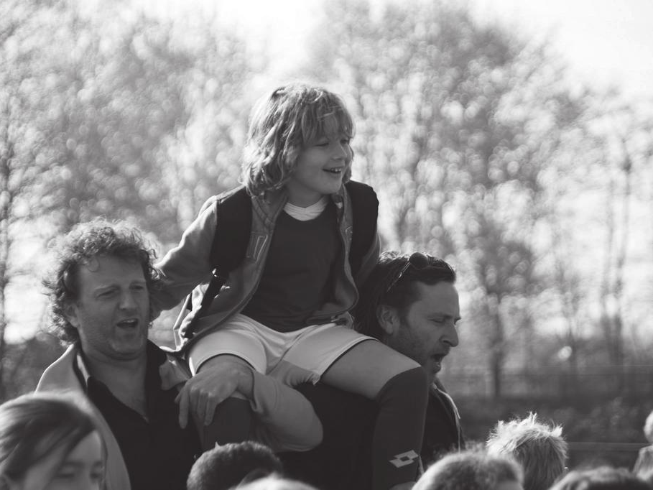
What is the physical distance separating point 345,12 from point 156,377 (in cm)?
4732

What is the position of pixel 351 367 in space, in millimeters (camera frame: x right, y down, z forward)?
(92, 447, 7504)

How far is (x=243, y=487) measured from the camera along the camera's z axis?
489cm

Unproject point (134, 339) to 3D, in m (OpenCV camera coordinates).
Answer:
(-0.69, 0.34, 7.44)

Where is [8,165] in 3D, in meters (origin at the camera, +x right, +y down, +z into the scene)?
(-5.70, -1.43, 36.88)

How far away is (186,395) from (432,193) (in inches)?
1853

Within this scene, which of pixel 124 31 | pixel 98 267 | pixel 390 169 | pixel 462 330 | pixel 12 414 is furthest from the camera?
pixel 462 330

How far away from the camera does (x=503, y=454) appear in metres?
6.97

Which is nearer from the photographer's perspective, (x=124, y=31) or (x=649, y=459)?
(x=649, y=459)

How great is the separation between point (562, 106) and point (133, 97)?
40.2ft

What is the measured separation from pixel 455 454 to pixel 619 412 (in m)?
38.5

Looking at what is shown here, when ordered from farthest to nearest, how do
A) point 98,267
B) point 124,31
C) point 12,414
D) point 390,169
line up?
point 390,169, point 124,31, point 98,267, point 12,414

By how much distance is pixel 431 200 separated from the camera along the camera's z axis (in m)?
53.9

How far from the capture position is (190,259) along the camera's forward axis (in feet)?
25.4

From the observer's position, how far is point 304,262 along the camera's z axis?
7.78 m

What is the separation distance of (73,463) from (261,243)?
2549mm

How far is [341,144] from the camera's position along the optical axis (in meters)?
7.91

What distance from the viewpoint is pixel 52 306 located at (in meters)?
7.80

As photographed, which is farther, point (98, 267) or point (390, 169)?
point (390, 169)

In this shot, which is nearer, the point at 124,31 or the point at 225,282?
the point at 225,282

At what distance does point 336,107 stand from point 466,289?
46.5m

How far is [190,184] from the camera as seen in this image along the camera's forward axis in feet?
163

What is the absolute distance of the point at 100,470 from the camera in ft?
17.8
